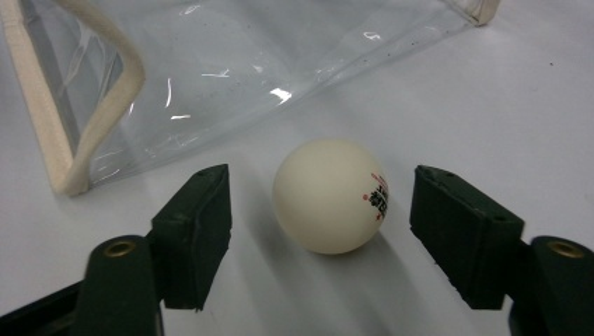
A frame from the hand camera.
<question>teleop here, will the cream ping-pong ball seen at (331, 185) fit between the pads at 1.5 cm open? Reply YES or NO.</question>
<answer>NO</answer>
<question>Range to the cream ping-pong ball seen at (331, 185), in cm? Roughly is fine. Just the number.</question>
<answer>9</answer>
